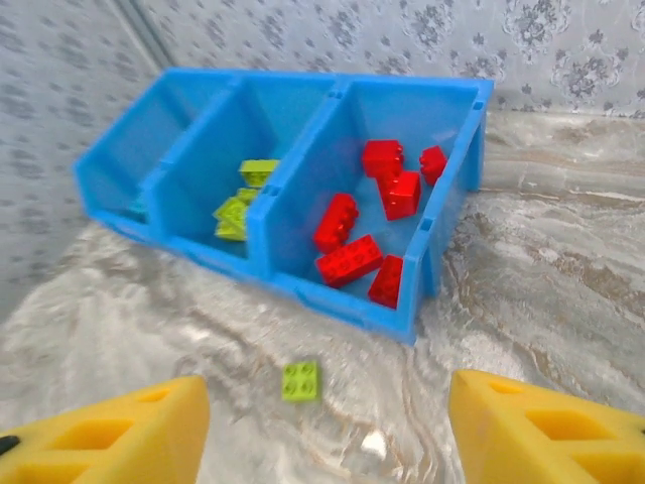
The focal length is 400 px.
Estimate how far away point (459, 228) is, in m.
0.414
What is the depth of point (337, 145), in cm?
42.6
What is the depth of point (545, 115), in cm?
46.5
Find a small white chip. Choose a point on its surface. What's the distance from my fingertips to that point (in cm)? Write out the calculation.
Where the fingertips would meet: pixel (328, 391), depth ≈ 9.3 cm
Small white chip: pixel (375, 441), depth ≈ 32.4 cm
Forward = object depth - fingertip depth = 32.4 - 9.3 = 23.1 cm
Right of the fingertips ≈ 4.2 cm
Down from the fingertips ≈ 12.9 cm
Straight-line distance = √(forward² + right² + down²) = √(23.1² + 4.2² + 12.9²) = 26.8 cm
